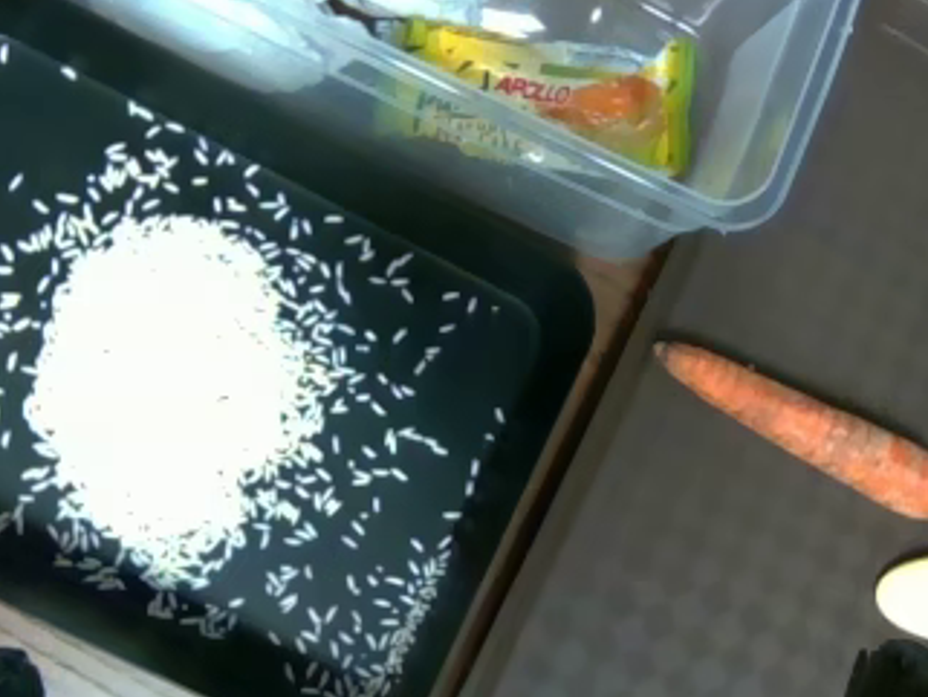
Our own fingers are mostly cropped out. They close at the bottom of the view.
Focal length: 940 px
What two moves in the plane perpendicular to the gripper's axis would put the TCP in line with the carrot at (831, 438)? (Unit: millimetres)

156 to the right; 121 down

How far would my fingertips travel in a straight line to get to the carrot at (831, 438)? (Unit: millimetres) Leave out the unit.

323

